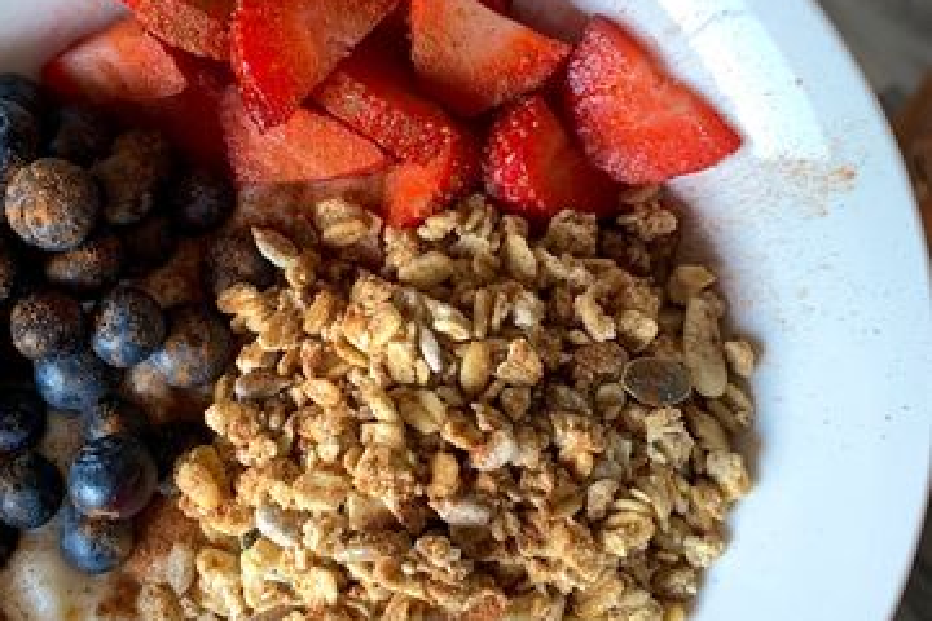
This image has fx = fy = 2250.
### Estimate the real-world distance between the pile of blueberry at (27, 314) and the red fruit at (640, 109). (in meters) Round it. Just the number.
0.11

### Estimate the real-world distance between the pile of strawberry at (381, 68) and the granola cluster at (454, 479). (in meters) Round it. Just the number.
0.07

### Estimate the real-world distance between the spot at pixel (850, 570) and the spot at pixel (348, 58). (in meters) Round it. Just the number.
0.12

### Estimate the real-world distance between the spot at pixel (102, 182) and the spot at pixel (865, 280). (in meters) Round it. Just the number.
0.13

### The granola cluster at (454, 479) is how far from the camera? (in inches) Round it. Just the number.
14

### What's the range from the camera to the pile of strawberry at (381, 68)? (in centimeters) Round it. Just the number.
38

